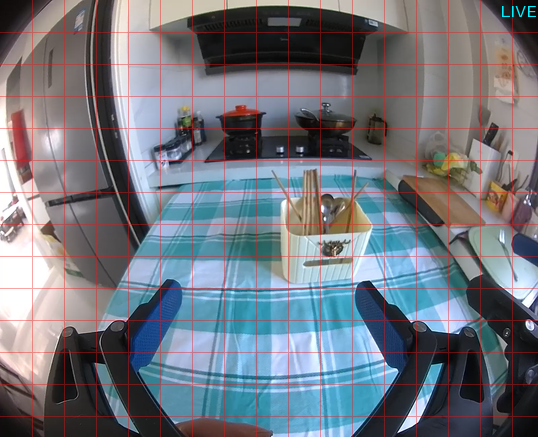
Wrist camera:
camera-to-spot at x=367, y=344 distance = 282 millimeters
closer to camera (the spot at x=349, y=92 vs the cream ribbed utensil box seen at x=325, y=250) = the cream ribbed utensil box seen at x=325, y=250
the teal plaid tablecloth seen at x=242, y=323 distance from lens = 336 millimeters
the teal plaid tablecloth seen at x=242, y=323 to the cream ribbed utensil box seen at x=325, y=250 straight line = 193 millimeters
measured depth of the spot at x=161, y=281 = 410 millimeters
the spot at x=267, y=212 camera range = 616 millimeters
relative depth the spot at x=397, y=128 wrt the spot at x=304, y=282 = 508 millimeters
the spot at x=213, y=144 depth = 1123 millimeters
